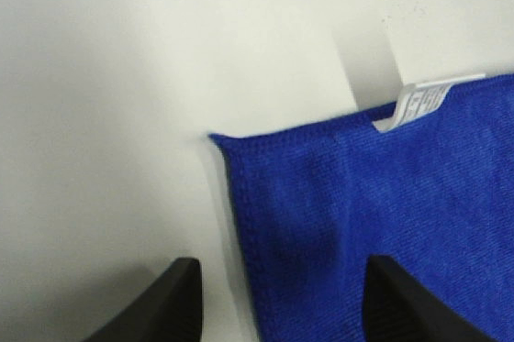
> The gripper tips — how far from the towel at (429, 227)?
Roughly 0.072 meters
